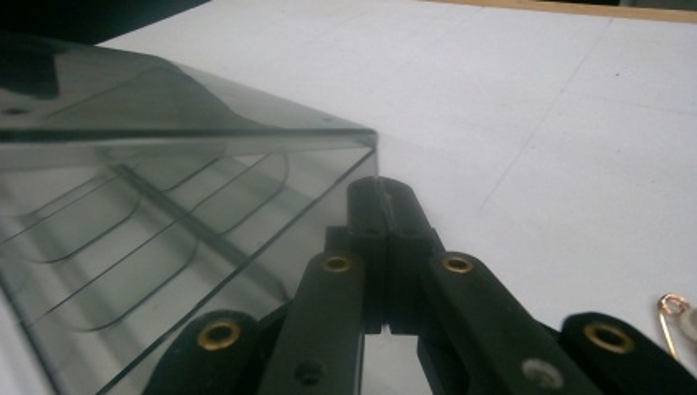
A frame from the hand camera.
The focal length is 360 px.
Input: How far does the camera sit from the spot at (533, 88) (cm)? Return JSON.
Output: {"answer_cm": 24.8}
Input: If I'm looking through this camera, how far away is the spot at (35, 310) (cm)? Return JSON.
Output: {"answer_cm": 15.6}
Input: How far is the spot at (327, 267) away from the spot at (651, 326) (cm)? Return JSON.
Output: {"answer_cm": 12.3}
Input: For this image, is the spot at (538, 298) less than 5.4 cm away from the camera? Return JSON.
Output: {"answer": false}
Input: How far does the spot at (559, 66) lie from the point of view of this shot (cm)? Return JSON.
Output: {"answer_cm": 26.7}
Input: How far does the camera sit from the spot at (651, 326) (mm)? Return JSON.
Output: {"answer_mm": 122}
